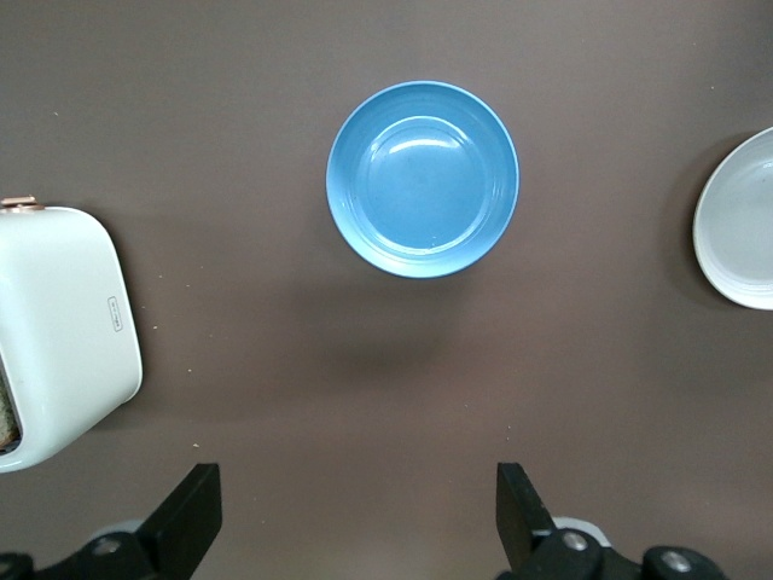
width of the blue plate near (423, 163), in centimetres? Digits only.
19.7

